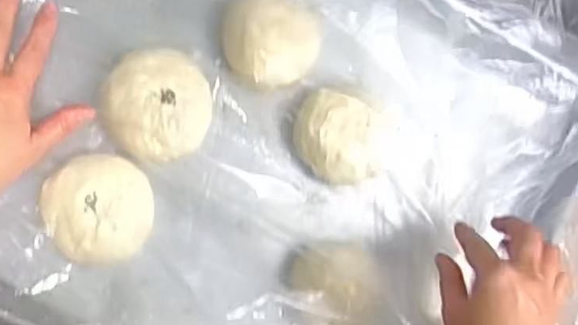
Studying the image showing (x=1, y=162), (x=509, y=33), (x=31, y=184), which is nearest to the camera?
(x=1, y=162)

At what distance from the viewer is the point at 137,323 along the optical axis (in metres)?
0.497

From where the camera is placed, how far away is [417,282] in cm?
55.0

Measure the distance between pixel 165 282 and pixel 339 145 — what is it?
7.27 inches

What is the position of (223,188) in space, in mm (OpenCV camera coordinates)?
(-56, 23, 525)

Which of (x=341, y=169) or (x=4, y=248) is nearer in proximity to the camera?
(x=4, y=248)

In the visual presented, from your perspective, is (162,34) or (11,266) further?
(162,34)

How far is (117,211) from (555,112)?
38.4 centimetres

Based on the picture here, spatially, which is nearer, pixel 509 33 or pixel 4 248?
pixel 4 248

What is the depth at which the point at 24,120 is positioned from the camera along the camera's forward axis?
44.9 centimetres

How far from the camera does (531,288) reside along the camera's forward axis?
0.448m

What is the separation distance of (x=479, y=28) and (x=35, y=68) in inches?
14.03

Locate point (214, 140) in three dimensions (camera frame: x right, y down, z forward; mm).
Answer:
(-63, -17, 524)

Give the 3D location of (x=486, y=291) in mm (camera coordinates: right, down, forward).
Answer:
(141, 93, 451)

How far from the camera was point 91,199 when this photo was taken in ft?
1.540

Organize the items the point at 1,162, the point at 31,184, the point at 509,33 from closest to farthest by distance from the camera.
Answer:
the point at 1,162
the point at 31,184
the point at 509,33

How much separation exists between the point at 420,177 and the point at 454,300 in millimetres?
135

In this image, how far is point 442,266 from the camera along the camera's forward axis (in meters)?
0.504

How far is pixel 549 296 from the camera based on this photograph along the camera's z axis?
461mm

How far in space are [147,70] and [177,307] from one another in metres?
0.195

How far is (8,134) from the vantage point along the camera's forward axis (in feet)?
1.440

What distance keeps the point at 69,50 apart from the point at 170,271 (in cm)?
20.3

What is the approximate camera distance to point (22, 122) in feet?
1.470
